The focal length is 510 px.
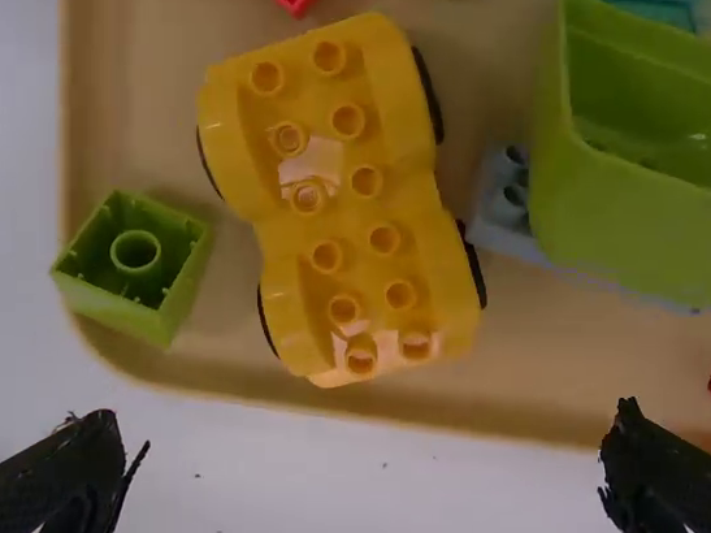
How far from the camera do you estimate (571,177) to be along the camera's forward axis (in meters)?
0.100

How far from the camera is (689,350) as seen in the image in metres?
0.171

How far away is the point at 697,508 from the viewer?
0.070 metres

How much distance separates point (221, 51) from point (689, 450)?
0.493 feet

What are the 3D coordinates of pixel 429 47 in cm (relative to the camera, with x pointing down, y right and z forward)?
(-6.5, 2.2, 15.0)

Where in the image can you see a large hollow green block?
[662, 163]

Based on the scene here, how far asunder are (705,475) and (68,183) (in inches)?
6.81

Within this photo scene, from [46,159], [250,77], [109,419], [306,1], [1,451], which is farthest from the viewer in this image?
[1,451]

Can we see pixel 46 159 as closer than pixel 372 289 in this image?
No

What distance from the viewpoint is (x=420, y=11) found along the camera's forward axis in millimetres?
147

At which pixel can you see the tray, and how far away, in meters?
[543,363], 0.173 meters

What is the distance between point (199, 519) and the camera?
0.197 metres

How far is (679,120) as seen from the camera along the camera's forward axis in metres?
0.139

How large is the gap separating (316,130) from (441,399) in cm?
10.3

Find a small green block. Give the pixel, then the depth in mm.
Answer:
[135,267], 154 mm

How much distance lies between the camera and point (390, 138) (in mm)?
124

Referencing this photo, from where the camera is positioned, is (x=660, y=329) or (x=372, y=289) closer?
(x=372, y=289)

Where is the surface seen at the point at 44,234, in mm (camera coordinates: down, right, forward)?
(-11, -105, 170)

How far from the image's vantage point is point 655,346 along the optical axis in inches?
6.72
